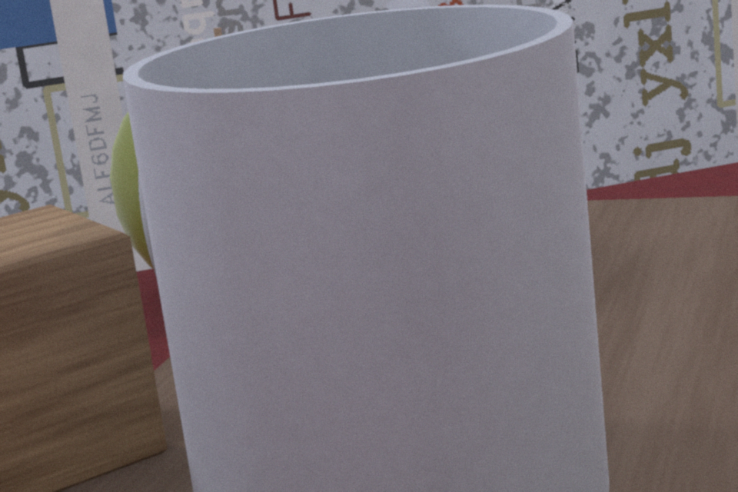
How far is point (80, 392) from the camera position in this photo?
340mm

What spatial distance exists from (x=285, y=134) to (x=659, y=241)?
0.251m

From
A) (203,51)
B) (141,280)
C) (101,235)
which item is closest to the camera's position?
(203,51)

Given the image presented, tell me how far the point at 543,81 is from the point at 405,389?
0.062 metres

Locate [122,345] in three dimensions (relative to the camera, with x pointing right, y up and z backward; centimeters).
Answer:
(-5.9, -2.4, -34.4)

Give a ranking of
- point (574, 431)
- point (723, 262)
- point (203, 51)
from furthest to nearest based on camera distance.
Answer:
point (723, 262)
point (203, 51)
point (574, 431)

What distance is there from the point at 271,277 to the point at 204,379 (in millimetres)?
32

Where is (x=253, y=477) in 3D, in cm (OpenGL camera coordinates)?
(-2.2, -4.5, -27.7)

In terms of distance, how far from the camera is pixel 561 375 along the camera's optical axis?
279 mm

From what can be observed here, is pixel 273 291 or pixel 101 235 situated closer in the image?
pixel 273 291

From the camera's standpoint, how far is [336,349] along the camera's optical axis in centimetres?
26.1

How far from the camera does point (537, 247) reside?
0.268 meters

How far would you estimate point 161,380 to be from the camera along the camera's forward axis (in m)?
0.406

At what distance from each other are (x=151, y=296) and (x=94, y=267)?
148mm

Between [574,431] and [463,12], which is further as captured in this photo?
[463,12]

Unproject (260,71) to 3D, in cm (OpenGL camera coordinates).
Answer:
(-2.5, 4.0, -32.8)

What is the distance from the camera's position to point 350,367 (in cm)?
26.1

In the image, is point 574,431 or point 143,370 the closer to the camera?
point 574,431

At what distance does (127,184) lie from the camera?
1.454ft

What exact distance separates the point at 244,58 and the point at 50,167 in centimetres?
45.0

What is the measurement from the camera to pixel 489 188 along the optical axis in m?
0.258

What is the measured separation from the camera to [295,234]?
10.05 inches
